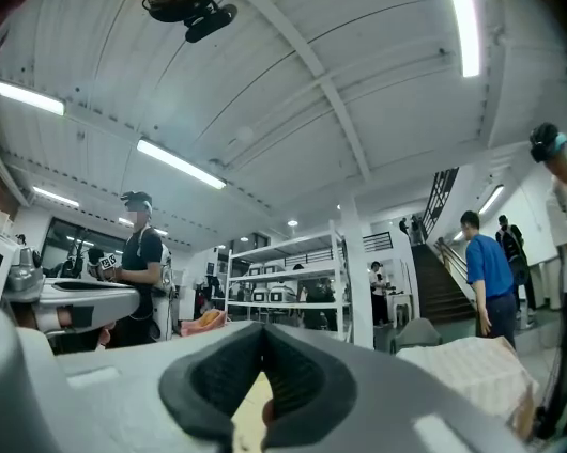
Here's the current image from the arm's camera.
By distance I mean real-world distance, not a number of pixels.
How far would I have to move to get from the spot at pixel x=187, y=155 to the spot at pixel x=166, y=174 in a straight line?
2.1 feet.
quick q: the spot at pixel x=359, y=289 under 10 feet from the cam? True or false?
True.
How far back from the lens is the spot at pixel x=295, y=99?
5.0 feet.
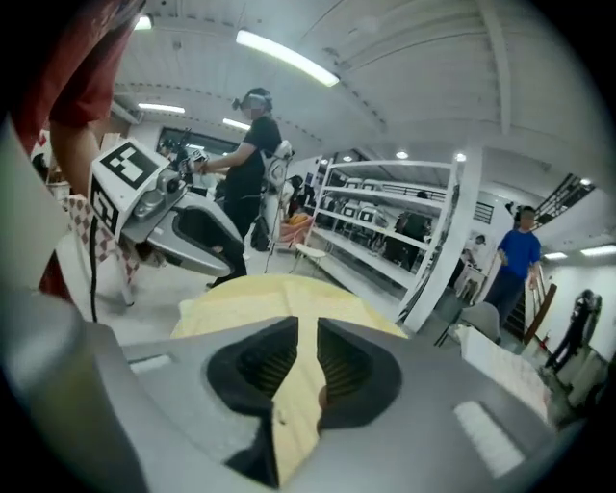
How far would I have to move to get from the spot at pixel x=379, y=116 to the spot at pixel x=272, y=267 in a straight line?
10.4 feet.
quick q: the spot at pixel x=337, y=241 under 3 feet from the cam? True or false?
False.
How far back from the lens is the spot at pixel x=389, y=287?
6.9 feet.
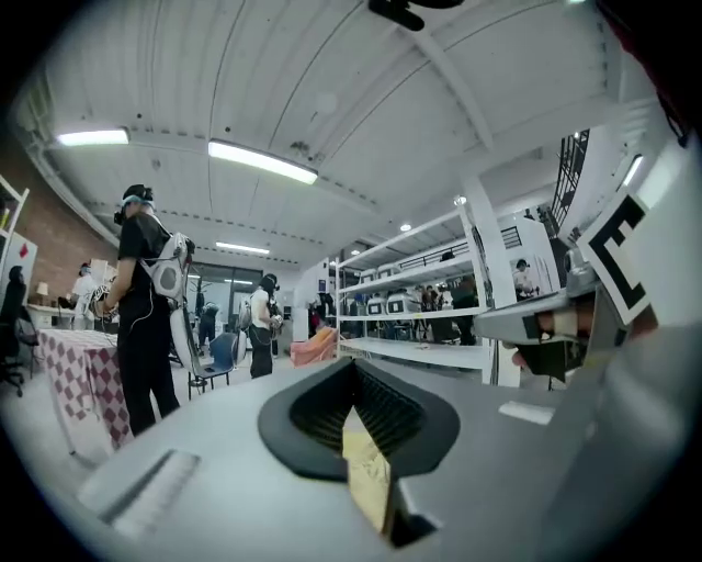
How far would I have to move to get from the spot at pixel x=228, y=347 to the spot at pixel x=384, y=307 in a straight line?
6.5 feet.
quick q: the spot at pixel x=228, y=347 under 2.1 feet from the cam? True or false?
False.
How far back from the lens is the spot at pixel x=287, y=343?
15.2 feet.
